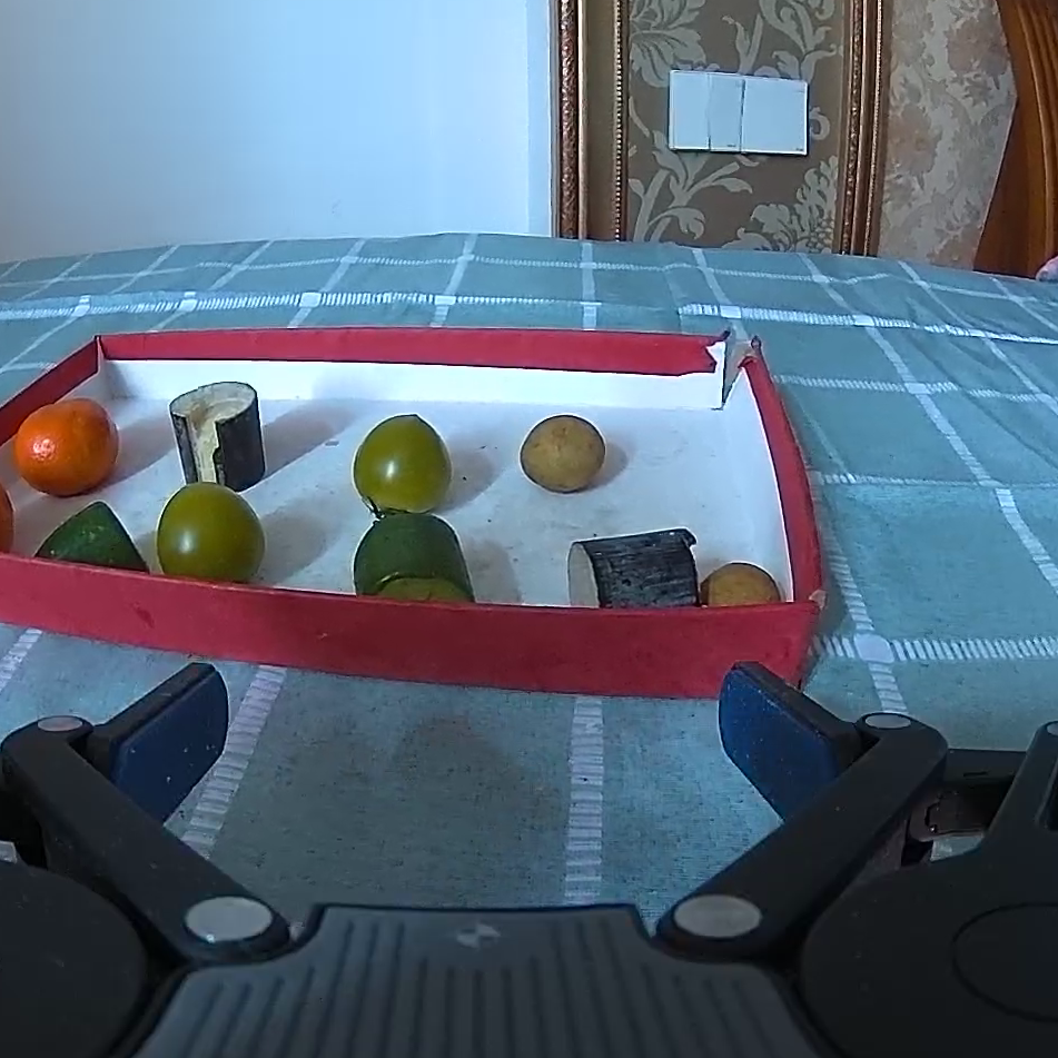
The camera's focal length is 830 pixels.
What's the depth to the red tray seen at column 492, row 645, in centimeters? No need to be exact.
21 centimeters.
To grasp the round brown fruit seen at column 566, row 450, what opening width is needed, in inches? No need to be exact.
1 inch.
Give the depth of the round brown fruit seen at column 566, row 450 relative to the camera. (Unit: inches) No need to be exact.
12 inches.
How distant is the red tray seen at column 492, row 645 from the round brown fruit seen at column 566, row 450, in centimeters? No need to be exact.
11 centimeters.
